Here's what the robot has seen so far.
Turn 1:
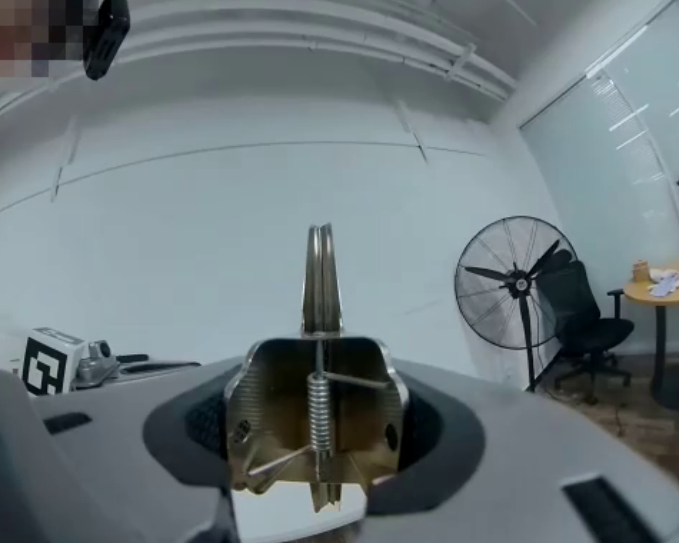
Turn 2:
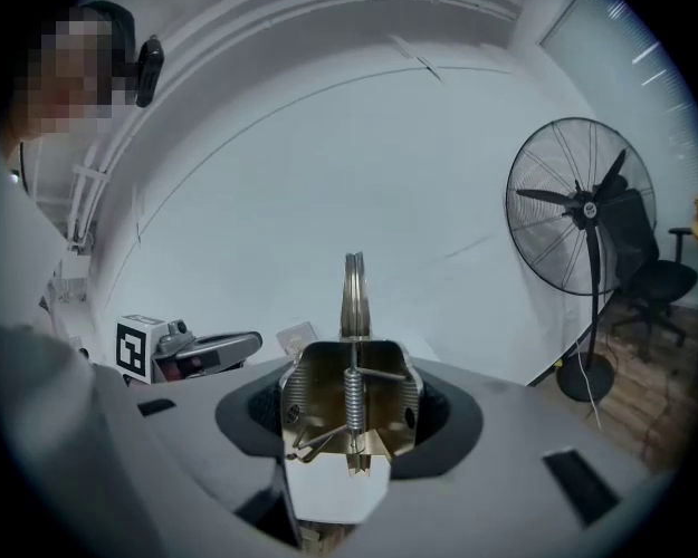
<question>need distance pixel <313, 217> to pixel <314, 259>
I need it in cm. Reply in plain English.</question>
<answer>They're about 18.7 cm apart.</answer>
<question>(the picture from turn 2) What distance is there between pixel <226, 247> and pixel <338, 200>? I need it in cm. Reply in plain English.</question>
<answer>That's roughly 62.1 cm.</answer>
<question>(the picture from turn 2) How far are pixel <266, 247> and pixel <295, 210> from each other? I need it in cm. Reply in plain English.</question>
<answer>Somewhere around 21.8 cm.</answer>
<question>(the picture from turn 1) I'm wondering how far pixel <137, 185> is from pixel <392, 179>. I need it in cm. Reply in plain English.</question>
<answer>The distance is about 149.3 cm.</answer>
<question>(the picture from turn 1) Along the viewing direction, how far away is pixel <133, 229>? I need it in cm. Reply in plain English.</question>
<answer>It's about 75.4 cm away.</answer>
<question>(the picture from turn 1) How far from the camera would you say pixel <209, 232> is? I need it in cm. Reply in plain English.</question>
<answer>89.1 cm.</answer>
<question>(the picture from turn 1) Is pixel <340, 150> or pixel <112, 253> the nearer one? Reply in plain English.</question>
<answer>Pixel <112, 253> is in front.</answer>
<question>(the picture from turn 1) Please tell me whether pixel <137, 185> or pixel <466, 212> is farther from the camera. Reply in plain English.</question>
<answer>Pixel <466, 212>, I'd say.</answer>
